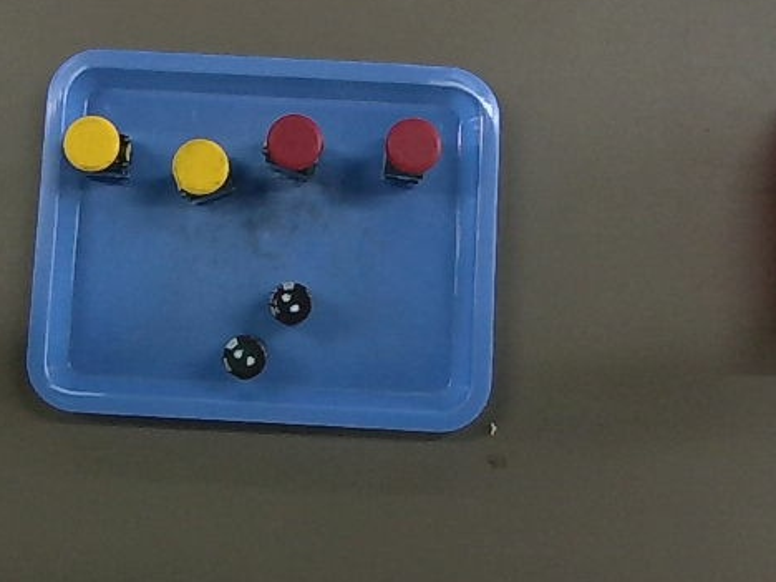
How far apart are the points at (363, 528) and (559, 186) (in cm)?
29.1
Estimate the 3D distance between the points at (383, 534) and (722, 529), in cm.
24.6
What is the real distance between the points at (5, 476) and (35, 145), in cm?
24.5
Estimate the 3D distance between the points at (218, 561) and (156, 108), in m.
0.336
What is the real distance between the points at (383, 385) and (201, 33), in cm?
30.0
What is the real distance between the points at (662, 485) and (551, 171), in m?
0.244
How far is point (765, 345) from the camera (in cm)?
84.2
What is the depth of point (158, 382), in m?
0.837
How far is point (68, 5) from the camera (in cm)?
87.6
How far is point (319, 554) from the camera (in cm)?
82.4
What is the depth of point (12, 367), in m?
0.835
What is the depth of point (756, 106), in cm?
86.0
